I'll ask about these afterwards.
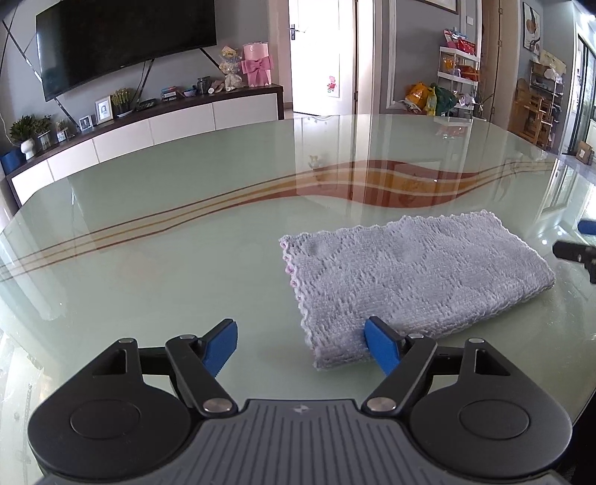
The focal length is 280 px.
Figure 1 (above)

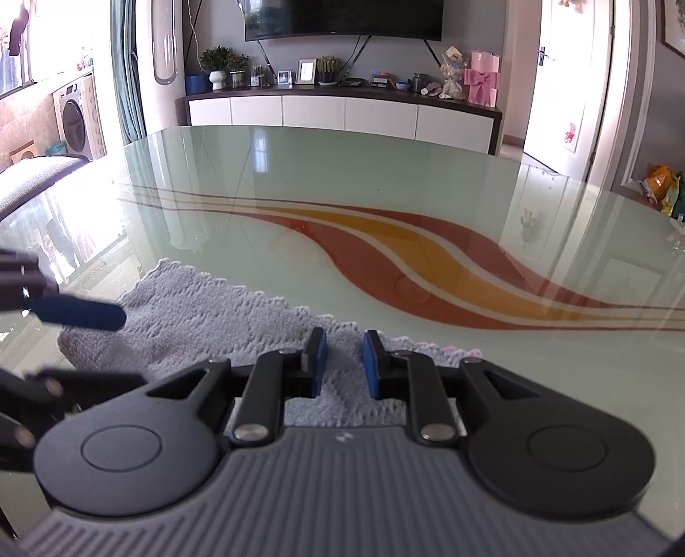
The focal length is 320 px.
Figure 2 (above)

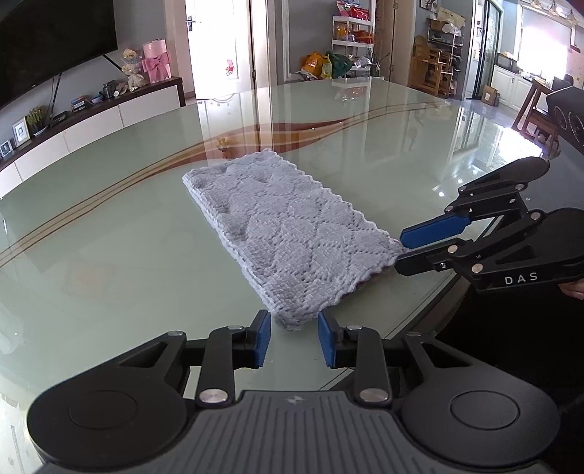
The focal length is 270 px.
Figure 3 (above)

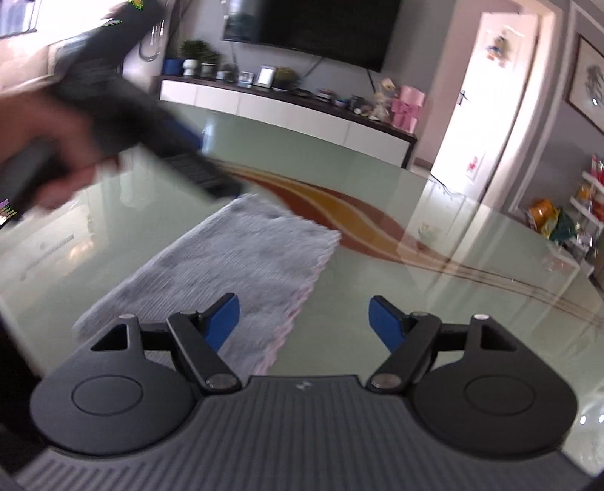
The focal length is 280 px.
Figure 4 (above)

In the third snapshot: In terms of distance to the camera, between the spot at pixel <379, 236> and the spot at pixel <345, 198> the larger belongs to the spot at pixel <345, 198>.
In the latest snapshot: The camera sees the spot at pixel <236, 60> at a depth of 185.5 centimetres.
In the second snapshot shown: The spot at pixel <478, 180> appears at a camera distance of 38.2 centimetres.
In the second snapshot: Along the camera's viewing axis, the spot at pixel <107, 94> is 161.5 centimetres out.
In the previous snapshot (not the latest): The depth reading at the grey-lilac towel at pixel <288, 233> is 22.0 centimetres.
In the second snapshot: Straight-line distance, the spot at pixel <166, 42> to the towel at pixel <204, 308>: 239.7 centimetres.
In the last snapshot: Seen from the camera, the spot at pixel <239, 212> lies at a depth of 28.5 centimetres.
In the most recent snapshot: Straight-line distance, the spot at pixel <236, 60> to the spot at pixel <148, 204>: 212.4 centimetres.
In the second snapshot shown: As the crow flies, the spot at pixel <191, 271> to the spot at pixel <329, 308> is 10.6 centimetres.
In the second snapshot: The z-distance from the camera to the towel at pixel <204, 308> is 18.4 centimetres.
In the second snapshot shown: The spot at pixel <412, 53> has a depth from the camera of 149.2 centimetres.
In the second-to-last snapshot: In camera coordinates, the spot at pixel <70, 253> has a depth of 22.1 centimetres.
